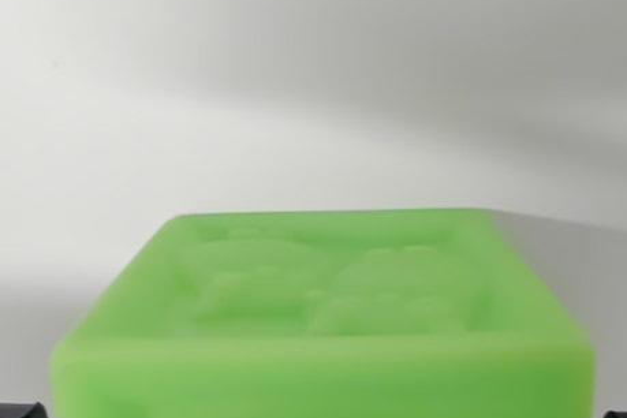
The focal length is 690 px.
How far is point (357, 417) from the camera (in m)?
0.071
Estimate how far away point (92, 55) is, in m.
0.110
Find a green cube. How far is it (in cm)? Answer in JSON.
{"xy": [298, 391], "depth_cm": 7.0}
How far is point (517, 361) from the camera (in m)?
0.069
